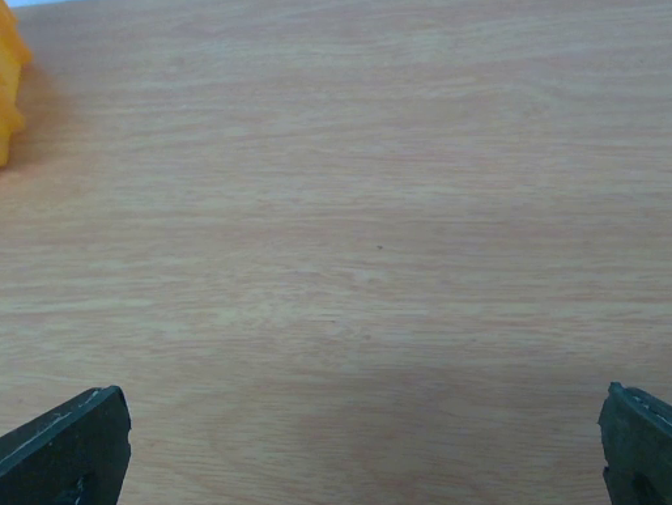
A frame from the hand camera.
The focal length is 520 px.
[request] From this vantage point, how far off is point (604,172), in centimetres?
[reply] 21.4
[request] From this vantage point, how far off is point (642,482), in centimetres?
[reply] 8.1
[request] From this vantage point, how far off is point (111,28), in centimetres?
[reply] 39.5
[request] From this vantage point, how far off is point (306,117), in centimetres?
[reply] 27.5
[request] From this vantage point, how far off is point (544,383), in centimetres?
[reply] 16.0
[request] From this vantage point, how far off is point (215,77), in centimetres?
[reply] 31.8
